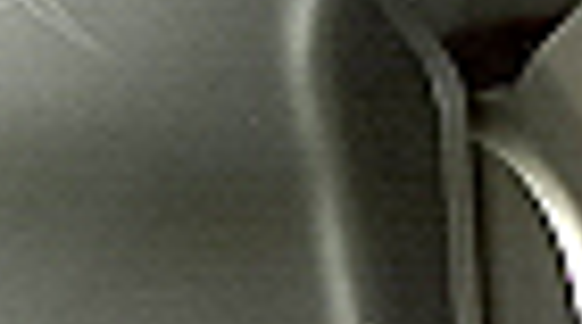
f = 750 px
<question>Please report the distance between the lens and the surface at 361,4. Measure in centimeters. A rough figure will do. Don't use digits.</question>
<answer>Twenty-five centimetres.</answer>
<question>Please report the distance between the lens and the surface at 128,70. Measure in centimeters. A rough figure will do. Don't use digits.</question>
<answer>Twenty-four centimetres.</answer>
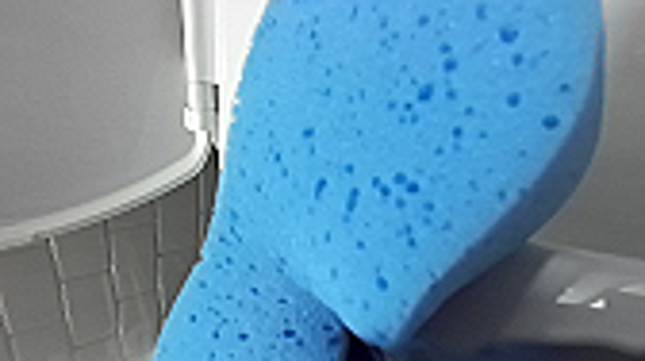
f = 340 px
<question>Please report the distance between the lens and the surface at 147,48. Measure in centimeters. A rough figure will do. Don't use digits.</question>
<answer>Twenty-six centimetres.</answer>
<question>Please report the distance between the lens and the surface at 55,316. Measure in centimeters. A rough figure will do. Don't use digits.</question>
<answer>Fifty-six centimetres.</answer>
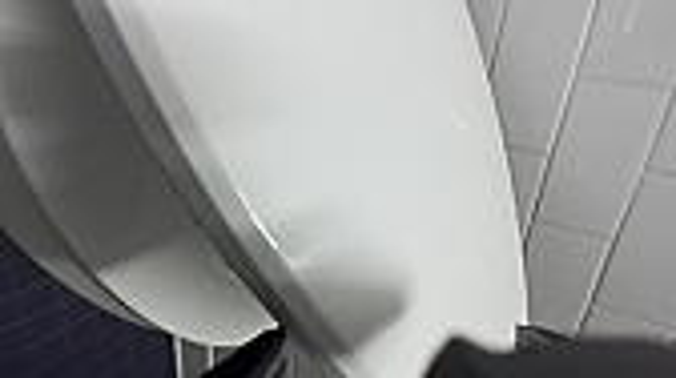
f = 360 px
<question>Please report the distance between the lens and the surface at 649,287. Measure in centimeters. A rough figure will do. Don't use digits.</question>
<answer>Thirty-nine centimetres.</answer>
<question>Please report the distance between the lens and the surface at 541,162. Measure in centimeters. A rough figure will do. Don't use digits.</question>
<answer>Forty-one centimetres.</answer>
